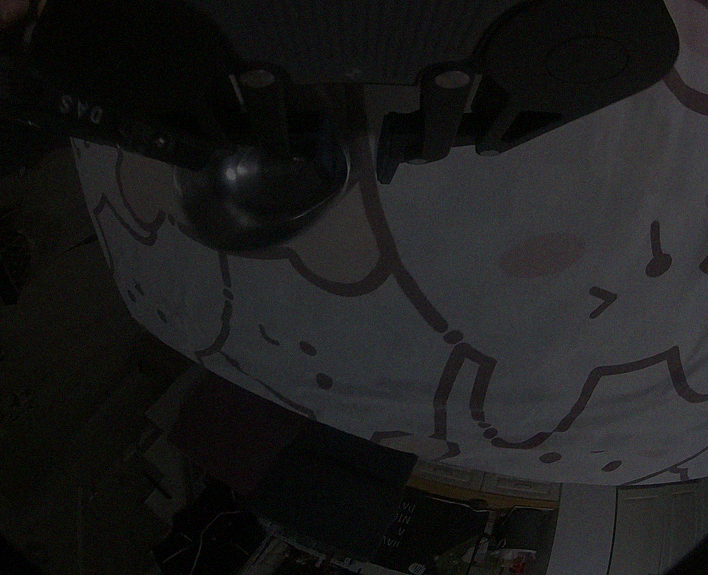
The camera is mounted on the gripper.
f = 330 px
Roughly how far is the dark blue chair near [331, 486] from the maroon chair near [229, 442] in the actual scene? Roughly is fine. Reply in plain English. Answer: It comes to 97 centimeters.
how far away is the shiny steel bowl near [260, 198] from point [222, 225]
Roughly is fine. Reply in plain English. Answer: approx 3 centimeters
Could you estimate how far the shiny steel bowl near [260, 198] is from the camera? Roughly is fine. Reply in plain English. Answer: About 19 centimeters.
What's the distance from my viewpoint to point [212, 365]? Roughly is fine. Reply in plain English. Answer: 42 centimeters or so.
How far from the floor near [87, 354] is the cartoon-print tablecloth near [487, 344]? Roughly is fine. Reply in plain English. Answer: 283 centimeters or so.
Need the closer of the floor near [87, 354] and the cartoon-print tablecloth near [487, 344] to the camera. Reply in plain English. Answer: It looks like the cartoon-print tablecloth is nearer.
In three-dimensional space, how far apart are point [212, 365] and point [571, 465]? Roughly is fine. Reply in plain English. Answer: roughly 47 centimeters
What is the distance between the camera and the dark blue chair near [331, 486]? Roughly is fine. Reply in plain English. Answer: That's 76 centimeters.
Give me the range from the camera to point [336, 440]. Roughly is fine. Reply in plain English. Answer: Around 89 centimeters.
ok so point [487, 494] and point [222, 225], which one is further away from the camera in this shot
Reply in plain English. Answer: Point [487, 494] is deeper.
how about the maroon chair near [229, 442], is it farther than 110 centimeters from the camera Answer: yes
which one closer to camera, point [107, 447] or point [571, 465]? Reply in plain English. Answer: Looks like point [571, 465].
